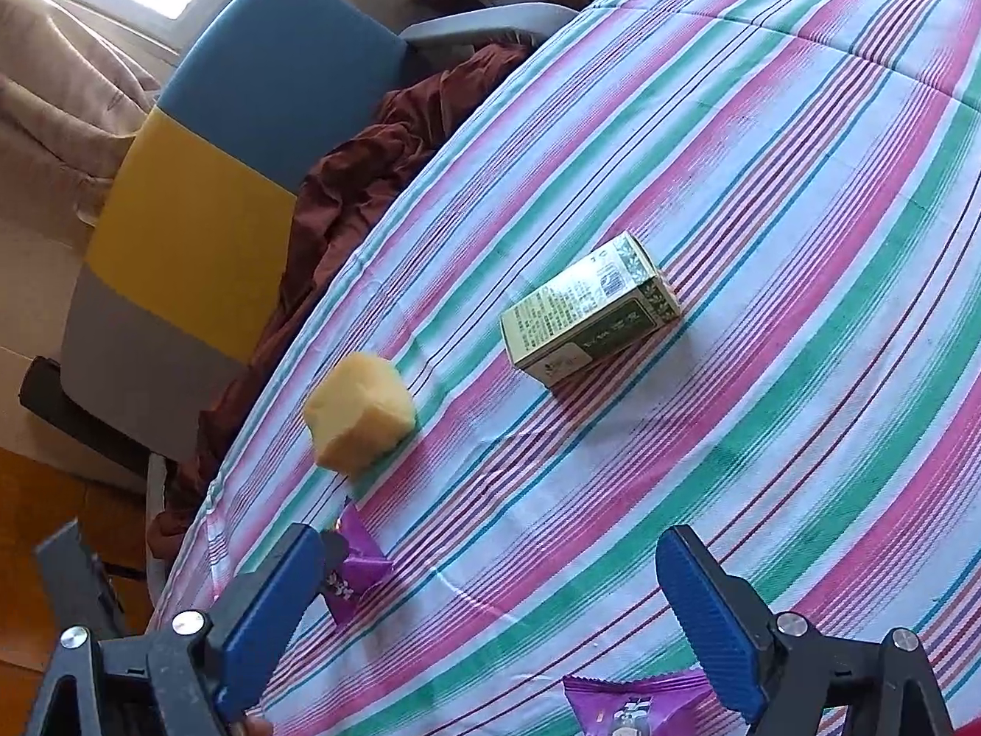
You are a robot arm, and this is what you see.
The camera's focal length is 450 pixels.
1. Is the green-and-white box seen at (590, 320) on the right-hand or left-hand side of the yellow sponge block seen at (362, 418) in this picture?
right
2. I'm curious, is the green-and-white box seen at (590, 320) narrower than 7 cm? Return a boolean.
true
